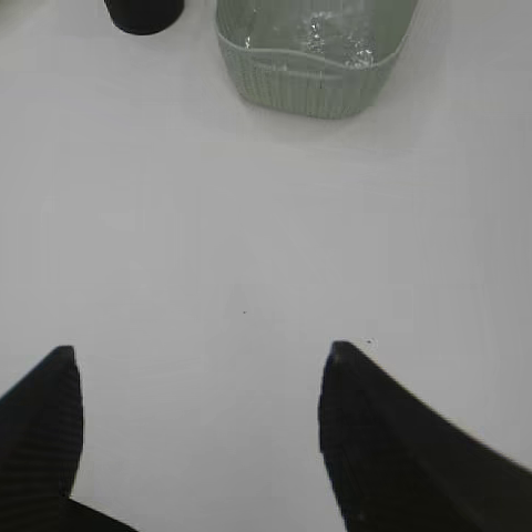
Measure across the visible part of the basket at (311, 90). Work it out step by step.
Actual size: about 13.3 cm
Edge pixels: (224, 59), (395, 59)
Apparent size = 395 - 224 = 171 px
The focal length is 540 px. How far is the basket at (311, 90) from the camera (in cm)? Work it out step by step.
Depth = focal length * actual size / apparent size = 540 * 13.3 / 171 = 42.0 cm
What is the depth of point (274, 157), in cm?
48.8
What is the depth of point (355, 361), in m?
0.107
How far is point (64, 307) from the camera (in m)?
0.461
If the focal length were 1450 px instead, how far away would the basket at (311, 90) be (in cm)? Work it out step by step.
Depth = focal length * actual size / apparent size = 1450 * 13.3 / 171 = 112.8 cm
